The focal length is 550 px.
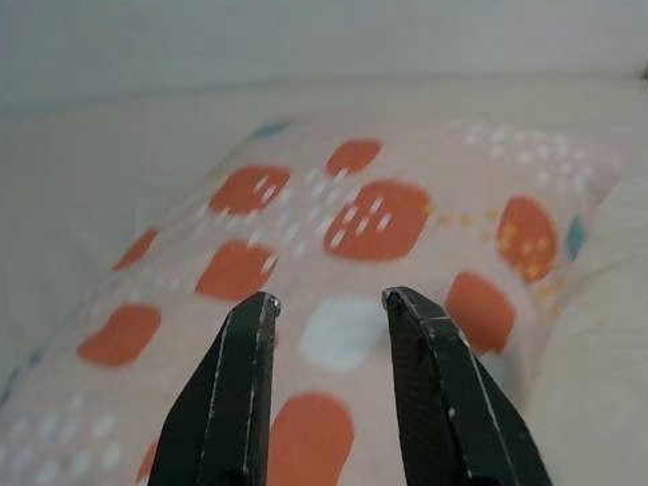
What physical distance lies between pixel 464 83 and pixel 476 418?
908 mm

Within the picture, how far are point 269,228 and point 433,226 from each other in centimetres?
12.5

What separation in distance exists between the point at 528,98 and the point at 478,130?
17.48 inches

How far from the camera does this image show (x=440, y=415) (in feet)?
0.253

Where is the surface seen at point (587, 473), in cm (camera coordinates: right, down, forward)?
(20.2, 17.7, 43.0)

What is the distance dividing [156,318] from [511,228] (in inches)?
10.69

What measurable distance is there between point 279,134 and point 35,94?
1.761 ft

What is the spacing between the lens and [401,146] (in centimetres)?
48.2

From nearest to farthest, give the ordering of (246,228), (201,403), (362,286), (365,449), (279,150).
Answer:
(201,403), (365,449), (362,286), (246,228), (279,150)

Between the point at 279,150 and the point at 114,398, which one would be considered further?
the point at 279,150

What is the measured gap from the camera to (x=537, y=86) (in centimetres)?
91.4

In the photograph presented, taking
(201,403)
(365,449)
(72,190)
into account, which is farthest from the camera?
(72,190)

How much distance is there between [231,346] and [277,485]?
24.1cm

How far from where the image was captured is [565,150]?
50.8 centimetres

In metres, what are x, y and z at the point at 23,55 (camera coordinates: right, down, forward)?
(-0.461, -0.288, 0.818)

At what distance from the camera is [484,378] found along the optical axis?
0.080 metres

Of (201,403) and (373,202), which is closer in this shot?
(201,403)

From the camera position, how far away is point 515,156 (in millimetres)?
478

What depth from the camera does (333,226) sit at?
16.56 inches

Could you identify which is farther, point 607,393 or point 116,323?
point 607,393

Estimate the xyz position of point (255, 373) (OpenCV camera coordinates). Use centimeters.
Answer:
(-1.0, 1.9, 7.9)

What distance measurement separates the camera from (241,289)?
390 millimetres

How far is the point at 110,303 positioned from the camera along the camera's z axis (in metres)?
0.418
